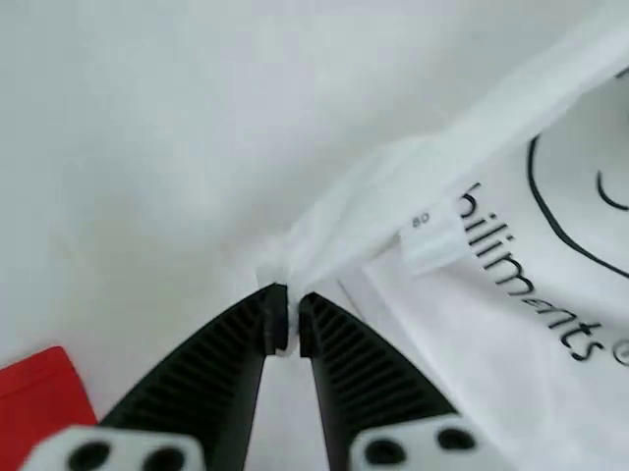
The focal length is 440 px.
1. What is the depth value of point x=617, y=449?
18.6 cm
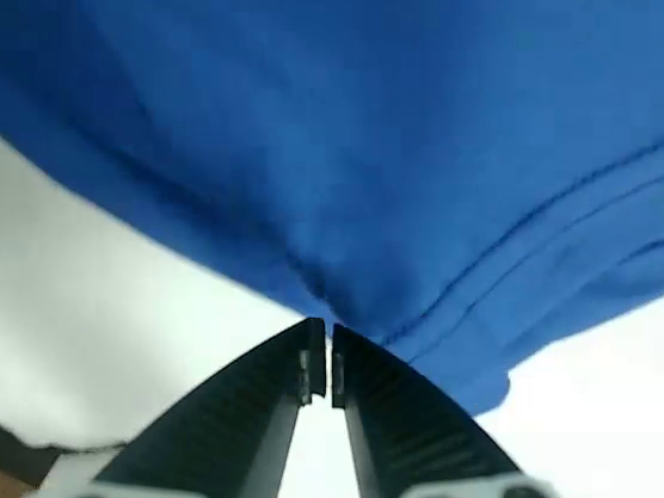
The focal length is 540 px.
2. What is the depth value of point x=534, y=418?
18.8 cm
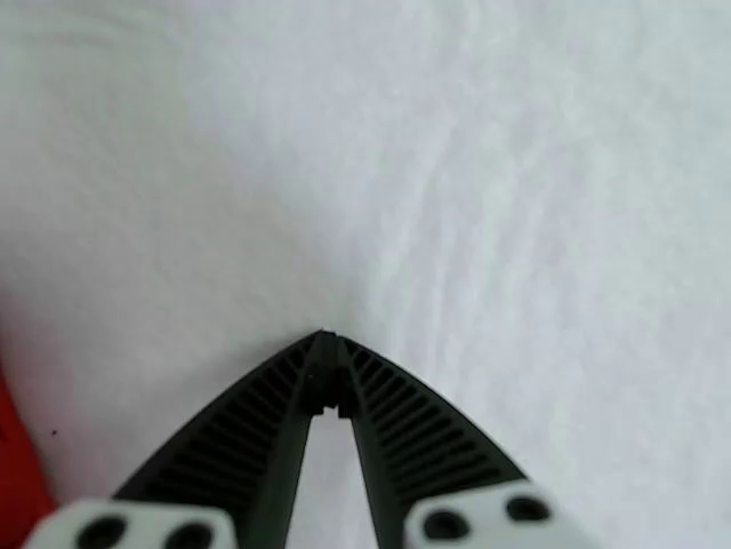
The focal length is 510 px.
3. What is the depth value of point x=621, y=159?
15.5 cm
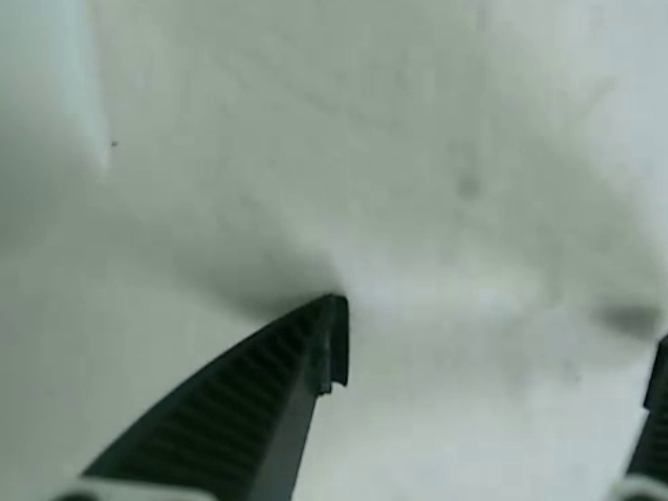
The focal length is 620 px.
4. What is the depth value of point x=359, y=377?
13.1 cm
